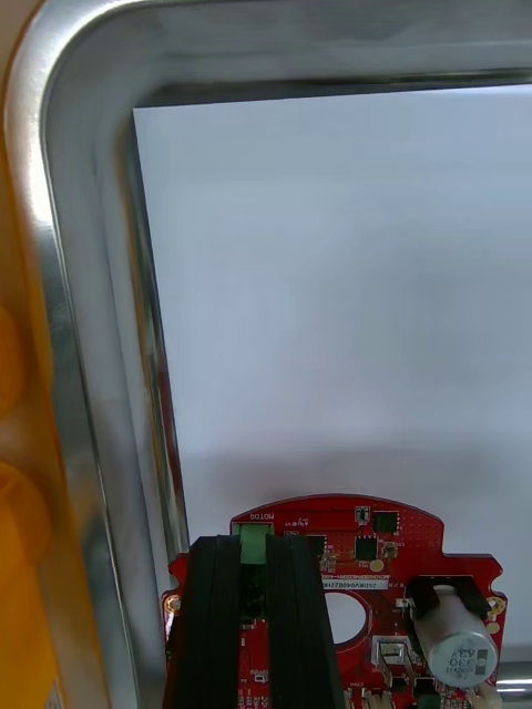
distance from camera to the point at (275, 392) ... 143 millimeters
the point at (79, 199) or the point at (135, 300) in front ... The point at (79, 199)
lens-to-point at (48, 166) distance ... 99 millimeters
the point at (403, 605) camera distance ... 118 millimeters
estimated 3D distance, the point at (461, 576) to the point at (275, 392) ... 73 millimeters
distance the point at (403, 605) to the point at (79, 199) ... 137 millimeters
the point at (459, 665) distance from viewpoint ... 104 millimeters
